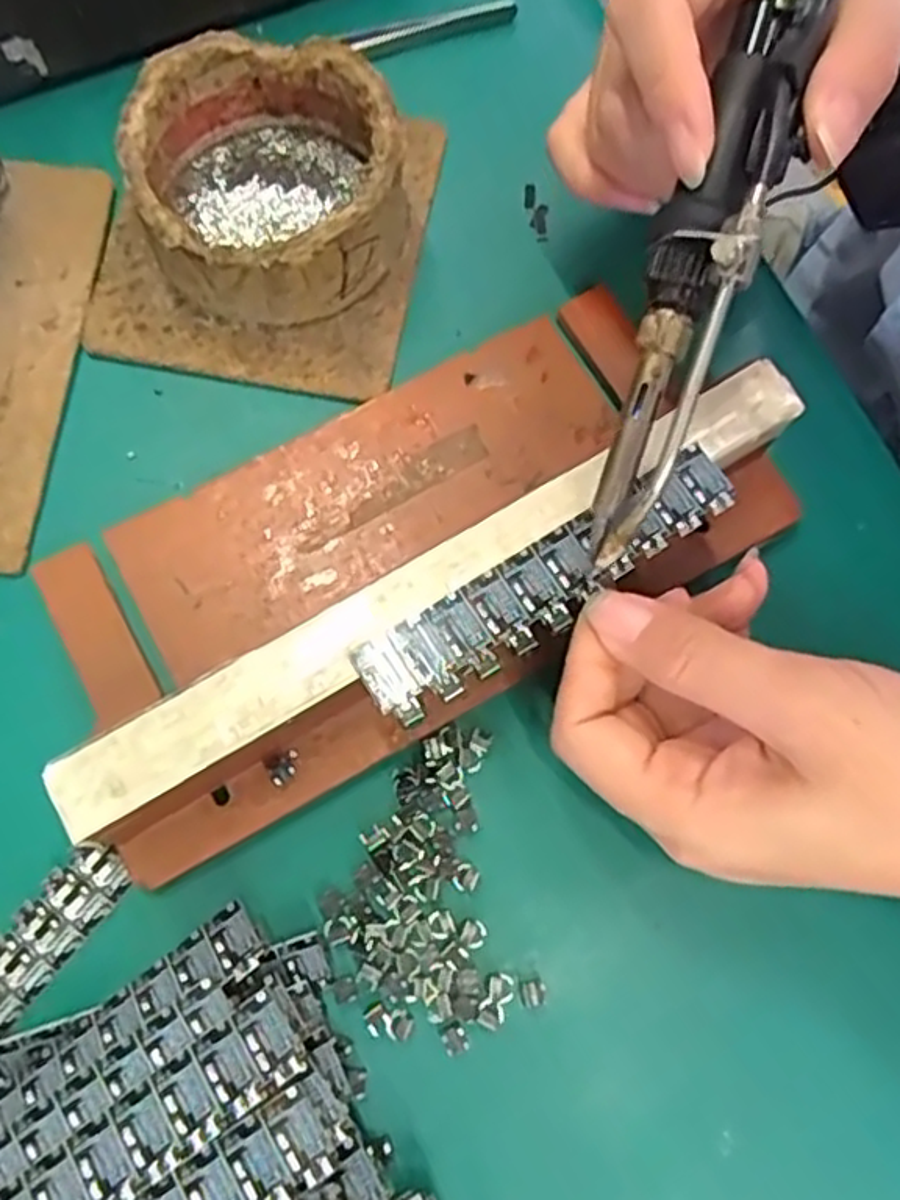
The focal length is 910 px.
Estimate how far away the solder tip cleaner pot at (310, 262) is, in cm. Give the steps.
Endpoints: (234, 32), (234, 323)
Real size ~ 9.2 cm
Size in the image = 323 - 32 = 291 px
Depth = focal length * real size / size in the image = 910 * 9.2 / 291 = 28.8 cm
